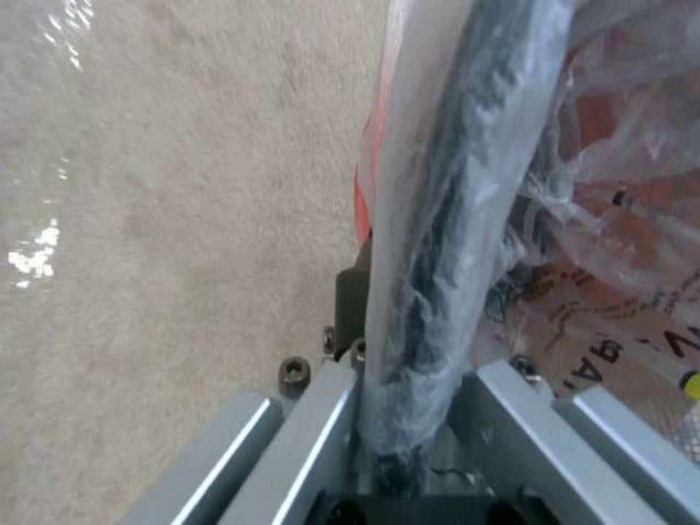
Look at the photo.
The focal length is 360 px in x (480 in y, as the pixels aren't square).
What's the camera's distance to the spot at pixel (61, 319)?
around 40.1 cm
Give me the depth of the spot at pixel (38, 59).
around 38.4 cm
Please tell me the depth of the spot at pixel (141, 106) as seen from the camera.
around 40.6 cm
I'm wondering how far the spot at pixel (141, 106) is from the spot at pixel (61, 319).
around 20.4 cm
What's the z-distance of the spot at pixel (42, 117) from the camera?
around 38.8 cm
